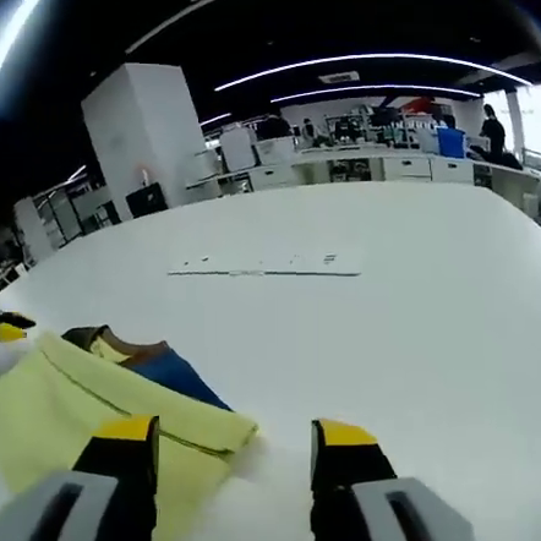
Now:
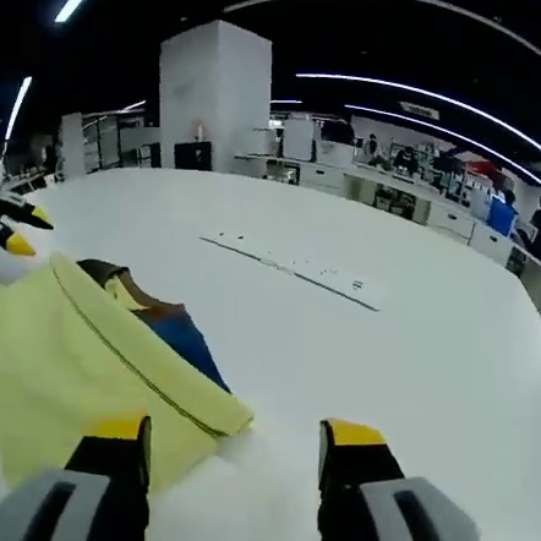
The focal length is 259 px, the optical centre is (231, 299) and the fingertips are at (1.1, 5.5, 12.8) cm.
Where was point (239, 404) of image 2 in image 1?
[237, 418]
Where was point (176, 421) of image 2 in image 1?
[181, 452]
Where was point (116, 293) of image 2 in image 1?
[101, 351]
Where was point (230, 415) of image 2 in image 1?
[229, 431]
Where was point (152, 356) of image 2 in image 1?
[143, 398]
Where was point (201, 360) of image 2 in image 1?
[191, 387]
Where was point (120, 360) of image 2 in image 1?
[115, 411]
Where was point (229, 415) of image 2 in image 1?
[228, 432]
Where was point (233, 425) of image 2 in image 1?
[235, 440]
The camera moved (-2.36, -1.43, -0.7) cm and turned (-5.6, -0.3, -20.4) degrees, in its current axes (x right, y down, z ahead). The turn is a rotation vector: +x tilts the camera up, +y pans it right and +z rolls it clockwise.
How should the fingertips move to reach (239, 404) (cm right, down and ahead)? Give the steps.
Same point in image 1: (237, 418)
Lens distortion: too large to triangulate
Depth ≈ 16.5 cm
Right of the camera ≈ 0.6 cm
Down from the camera ≈ 7.1 cm
Offset = (right, down, depth) − fingertips = (0.6, 7.1, 16.5) − (1.1, 5.5, 12.8) = (-0.5, 1.6, 3.7) cm
Between the fingers? no
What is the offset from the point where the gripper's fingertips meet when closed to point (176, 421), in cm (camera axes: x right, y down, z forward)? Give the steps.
Same point in image 1: (181, 452)
Lens distortion: too large to triangulate
Depth ≈ 15.4 cm
Right of the camera ≈ -3.6 cm
Down from the camera ≈ 8.0 cm
Offset = (right, down, depth) − fingertips = (-3.6, 8.0, 15.4) − (1.1, 5.5, 12.8) = (-4.7, 2.5, 2.6) cm
Between the fingers? no
